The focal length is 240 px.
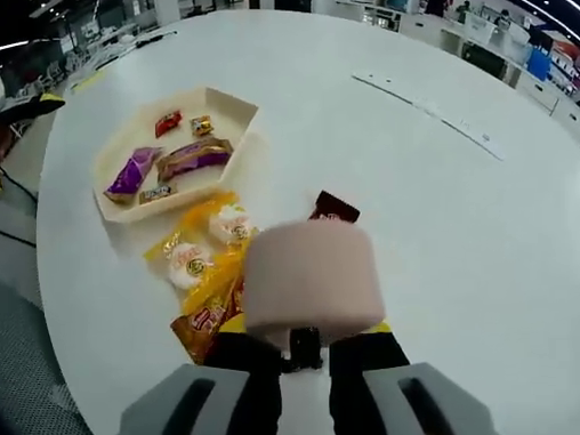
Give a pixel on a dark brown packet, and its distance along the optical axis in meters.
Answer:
(335,206), 0.196 meters

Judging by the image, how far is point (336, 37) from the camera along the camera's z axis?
1.827 feet

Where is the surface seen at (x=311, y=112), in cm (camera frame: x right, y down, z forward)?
(2.7, -13.9, 29.7)

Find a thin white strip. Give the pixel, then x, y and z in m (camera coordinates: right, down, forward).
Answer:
[431, 117], at (0.214, -0.153, 0.299)

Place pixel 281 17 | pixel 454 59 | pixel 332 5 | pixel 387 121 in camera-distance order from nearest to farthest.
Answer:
pixel 387 121
pixel 454 59
pixel 281 17
pixel 332 5

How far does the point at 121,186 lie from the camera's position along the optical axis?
0.678 ft

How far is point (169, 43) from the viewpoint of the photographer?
65.3cm

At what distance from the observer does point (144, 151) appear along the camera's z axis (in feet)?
0.77

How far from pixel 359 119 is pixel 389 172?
0.331 ft

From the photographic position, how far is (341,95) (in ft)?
1.07

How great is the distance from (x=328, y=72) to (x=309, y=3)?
2.60m

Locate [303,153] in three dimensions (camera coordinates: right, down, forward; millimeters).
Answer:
(14, -68, 250)

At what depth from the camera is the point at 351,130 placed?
0.27 meters

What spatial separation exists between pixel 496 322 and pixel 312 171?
22.8 centimetres

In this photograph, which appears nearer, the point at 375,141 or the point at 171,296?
the point at 171,296

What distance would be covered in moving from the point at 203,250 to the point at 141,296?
7.3 centimetres

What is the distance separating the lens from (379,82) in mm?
357

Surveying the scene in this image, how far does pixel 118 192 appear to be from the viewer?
20.6cm

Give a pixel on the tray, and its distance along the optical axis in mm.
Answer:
(223, 109), 281 mm
